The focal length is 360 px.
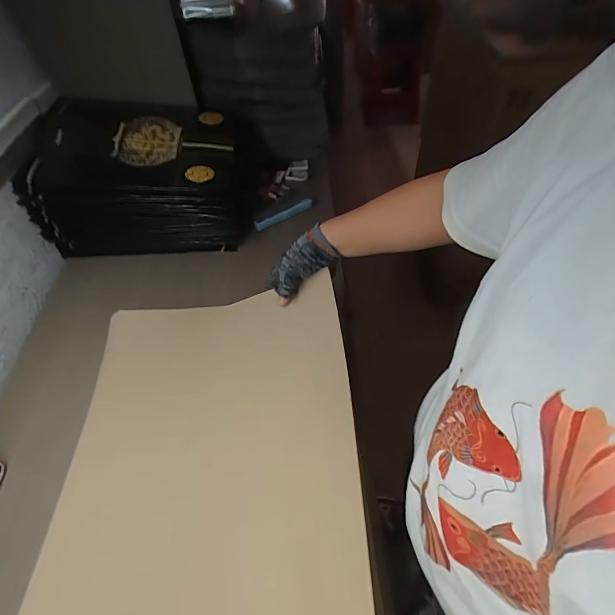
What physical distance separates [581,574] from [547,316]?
0.420ft

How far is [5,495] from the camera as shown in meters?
0.565

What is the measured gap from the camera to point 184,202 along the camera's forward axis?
70.2cm

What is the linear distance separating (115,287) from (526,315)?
75.4cm

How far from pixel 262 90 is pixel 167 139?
24.5cm

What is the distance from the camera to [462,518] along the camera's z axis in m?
0.283

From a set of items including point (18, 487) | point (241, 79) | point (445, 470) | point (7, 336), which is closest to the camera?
point (445, 470)

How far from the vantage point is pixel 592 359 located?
18.3 centimetres

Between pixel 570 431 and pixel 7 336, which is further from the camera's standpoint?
pixel 7 336

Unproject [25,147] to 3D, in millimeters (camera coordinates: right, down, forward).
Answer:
(-559, -317, 721)

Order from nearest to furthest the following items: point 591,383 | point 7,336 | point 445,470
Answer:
1. point 591,383
2. point 445,470
3. point 7,336

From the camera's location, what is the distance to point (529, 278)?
229 mm

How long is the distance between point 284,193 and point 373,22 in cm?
177.8

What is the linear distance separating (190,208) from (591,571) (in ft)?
2.370

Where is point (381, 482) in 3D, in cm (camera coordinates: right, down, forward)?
(22.7, 53.7, 112.0)

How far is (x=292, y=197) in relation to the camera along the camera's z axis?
879 mm

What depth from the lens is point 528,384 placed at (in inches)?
8.40

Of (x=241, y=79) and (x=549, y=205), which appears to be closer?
(x=549, y=205)

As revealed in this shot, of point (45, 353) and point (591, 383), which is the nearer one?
point (591, 383)

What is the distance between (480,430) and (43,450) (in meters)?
0.719

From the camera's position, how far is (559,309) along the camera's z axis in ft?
0.665

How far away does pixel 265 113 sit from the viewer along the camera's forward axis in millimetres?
874

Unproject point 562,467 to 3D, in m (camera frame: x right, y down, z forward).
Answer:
(0.131, 0.083, 0.188)
